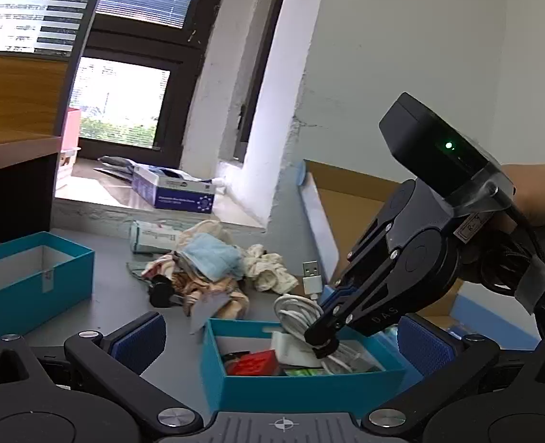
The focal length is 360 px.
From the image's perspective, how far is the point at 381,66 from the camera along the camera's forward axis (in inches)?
27.97

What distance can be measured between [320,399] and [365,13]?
0.743 meters

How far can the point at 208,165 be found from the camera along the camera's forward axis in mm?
1417

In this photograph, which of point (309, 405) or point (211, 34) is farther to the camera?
point (211, 34)

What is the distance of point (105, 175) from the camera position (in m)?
0.956

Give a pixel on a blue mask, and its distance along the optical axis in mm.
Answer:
[210,258], 435 mm

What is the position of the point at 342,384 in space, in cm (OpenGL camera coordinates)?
(5.3, -12.6, -25.4)

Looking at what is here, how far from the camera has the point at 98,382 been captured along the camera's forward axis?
0.067 metres

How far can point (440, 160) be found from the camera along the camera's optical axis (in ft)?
0.575

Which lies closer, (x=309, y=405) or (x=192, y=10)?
(x=309, y=405)

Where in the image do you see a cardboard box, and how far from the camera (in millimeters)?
(359, 210), 720 millimeters

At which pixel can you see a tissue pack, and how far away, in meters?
(152, 236), 0.545 meters

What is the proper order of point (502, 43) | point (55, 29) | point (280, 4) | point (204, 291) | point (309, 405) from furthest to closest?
point (280, 4)
point (502, 43)
point (55, 29)
point (204, 291)
point (309, 405)

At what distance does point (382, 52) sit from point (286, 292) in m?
0.559

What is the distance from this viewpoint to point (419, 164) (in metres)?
0.181

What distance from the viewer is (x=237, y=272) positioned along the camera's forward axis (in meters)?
0.481

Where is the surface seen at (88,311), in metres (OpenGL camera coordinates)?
(-0.200, -0.096, -0.344)

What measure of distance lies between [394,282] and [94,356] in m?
0.172

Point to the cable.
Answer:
(293,308)

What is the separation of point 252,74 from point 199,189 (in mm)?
788

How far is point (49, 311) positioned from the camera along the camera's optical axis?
30.2cm
